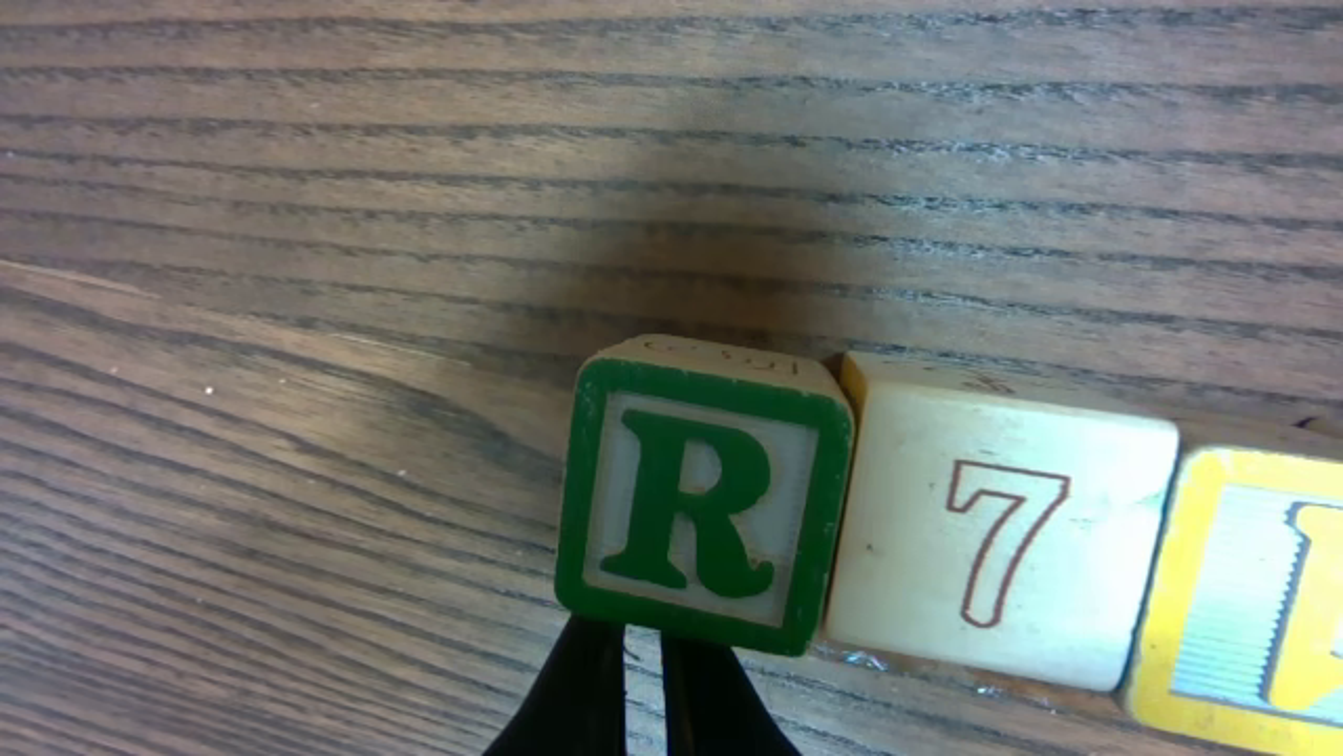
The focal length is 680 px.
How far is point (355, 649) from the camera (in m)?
0.119
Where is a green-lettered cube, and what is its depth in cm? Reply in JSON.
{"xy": [710, 437], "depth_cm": 7.2}
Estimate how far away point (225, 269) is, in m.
0.113
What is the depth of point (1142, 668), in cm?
6.9
